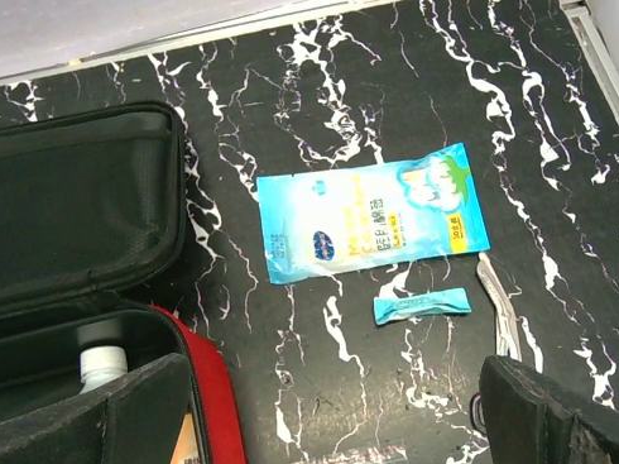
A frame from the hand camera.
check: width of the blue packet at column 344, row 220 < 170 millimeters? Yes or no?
Yes.
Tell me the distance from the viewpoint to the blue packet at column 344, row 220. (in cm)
About 39.5 centimeters.
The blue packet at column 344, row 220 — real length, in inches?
About 7.0 inches.
